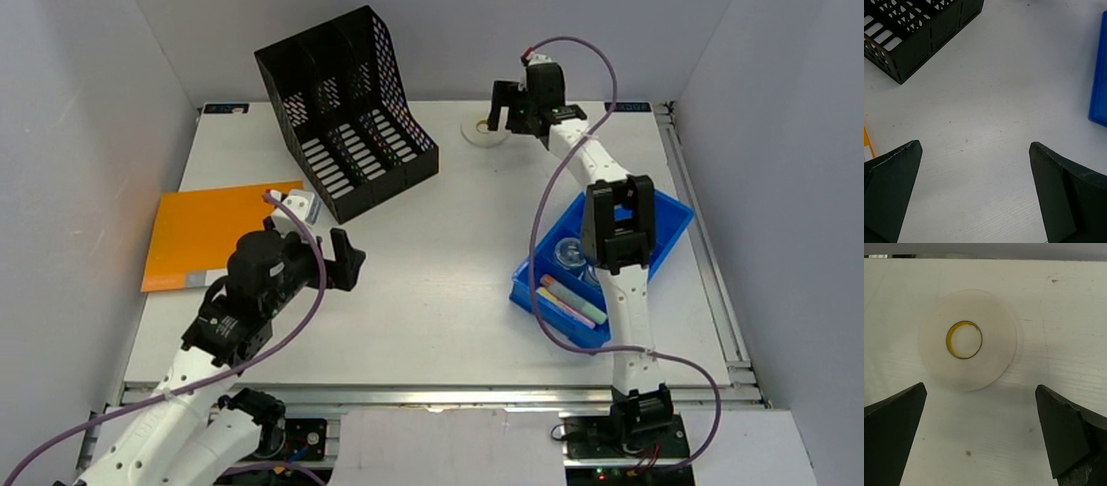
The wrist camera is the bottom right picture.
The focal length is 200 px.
(1) Edge to edge, how wide is the tape roll at column 967, row 340 in cm? Leave out the unit.
Solution: 10.9
(2) Could you estimate how far the tape roll at column 967, row 340 is from the camera in cm? Leave out the unit.
Solution: 22.2
